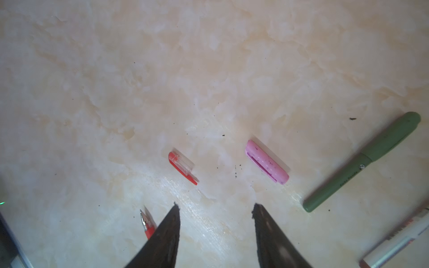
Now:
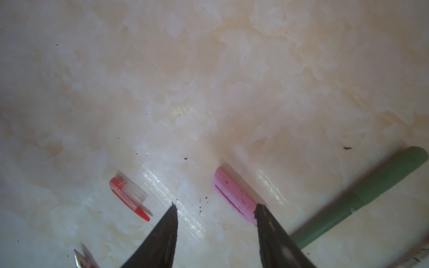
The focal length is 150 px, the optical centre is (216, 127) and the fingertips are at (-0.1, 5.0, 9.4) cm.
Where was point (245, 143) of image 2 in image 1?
[269, 121]
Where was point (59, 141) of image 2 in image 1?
[132, 128]
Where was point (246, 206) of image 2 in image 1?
[273, 167]
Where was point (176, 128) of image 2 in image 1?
[216, 113]
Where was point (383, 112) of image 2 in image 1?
[379, 88]
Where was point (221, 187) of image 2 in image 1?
[252, 152]
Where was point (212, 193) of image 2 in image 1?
[245, 161]
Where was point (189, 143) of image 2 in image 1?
[226, 123]
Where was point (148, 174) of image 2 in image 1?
[195, 149]
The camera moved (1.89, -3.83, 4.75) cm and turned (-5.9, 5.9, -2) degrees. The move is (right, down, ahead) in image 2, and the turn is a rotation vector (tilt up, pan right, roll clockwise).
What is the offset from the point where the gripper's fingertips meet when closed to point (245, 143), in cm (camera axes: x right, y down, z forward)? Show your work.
In image 1: (269, 121)
Lens distortion: small
Corrected for the turn = (269, 121) rotated by (5.9, -5.9, 2) degrees = (253, 107)
Disparity in y = 107 - 143 = -36 px
Pixels from centre = 107 - 127 = -20 px
Depth = (focal length · move down - pixels from centre · move ahead) / disparity = (150 · (-3.83) - (-20) · 4.75) / (-36) = (-574.5 - (-95)) / (-36) = -479.5 / (-36) = 13.3 cm
Right of the camera = (x - centre x) · depth / focal length = (245 - 216) · 13.3 / 150 = 2.6 cm
Down from the camera = (y - centre y) · depth / focal length = (143 - 127) · 13.3 / 150 = 1.4 cm
Offset = (right, down, depth) - fingertips = (2.6, 1.4, 13.3) - (-0.1, 5.0, 9.4) = (2.7, -3.6, 3.9) cm
Between the fingers? no
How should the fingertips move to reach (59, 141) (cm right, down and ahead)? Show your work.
In image 1: (132, 128)
Lens distortion: small
Corrected for the turn = (132, 128) rotated by (5.9, -5.9, 2) degrees = (110, 109)
Disparity in x = 110 - 59 = 51 px
Pixels from centre = 110 - 216 = -106 px
Depth = (focal length · move right - pixels from centre · move ahead) / disparity = (150 · 1.89 - (-106) · 4.75) / 51 = (283.5 - (-503.5)) / 51 = 787 / 51 = 15.4 cm
Right of the camera = (x - centre x) · depth / focal length = (59 - 216) · 15.4 / 150 = -16.1 cm
Down from the camera = (y - centre y) · depth / focal length = (141 - 127) · 15.4 / 150 = 1.4 cm
Offset = (right, down, depth) - fingertips = (-16.1, 1.4, 15.4) - (-0.1, 5.0, 9.4) = (-16.0, -3.6, 6.0) cm
Between the fingers? no
